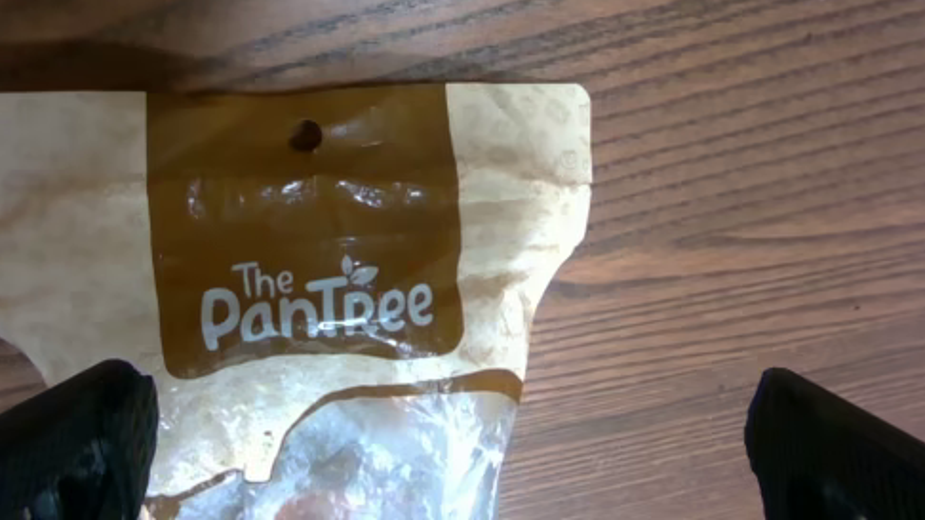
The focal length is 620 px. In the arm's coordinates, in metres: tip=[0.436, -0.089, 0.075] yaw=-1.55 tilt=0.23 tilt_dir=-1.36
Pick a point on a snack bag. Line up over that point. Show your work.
Snack bag: at (295, 246)
Where the gripper would land: (384, 233)
Offset right in the image ~ -0.020 m
Offset up in the image ~ -0.001 m
Image right, in the arm's axes = (cos(yaw), sin(yaw)) = (cos(-1.55), sin(-1.55)) = (0.021, -1.000)
Image up, in the arm's axes = (-sin(yaw), cos(yaw)) = (1.000, 0.021)
Move = offset right * image right + offset up * image up = -0.020 * (0.021, -1.000) + (-0.001) * (1.000, 0.021) = (-0.001, 0.020) m
Target = tip + move = (0.436, -0.089) + (-0.001, 0.020) = (0.435, -0.069) m
Length of the move = sqrt((-0.001)**2 + 0.020**2) = 0.02002 m
Lined up before moving (within 0.02 m)? 0.02002 >= 0.02, so no
